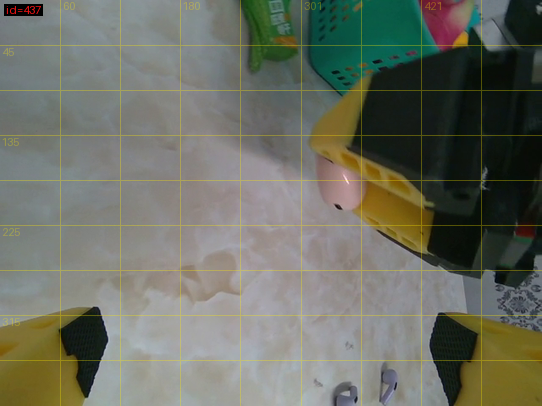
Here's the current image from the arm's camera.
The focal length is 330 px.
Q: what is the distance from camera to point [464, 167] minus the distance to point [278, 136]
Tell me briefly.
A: Roughly -15.0 cm.
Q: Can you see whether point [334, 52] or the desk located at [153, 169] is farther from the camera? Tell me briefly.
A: Point [334, 52], by depth.
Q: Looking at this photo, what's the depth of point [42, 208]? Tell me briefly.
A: About 13.4 cm.
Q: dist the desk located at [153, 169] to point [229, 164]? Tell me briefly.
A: ~5.4 cm
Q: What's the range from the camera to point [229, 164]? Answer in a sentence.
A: I'd estimate 21.5 cm.
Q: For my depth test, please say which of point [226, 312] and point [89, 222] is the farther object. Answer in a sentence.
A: Point [226, 312] lies farther out.
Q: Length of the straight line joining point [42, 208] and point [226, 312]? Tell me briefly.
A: roughly 11.1 cm
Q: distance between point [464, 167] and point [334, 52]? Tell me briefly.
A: Estimated: 21.6 cm.
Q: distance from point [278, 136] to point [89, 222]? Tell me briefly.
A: Roughly 15.5 cm in a straight line.
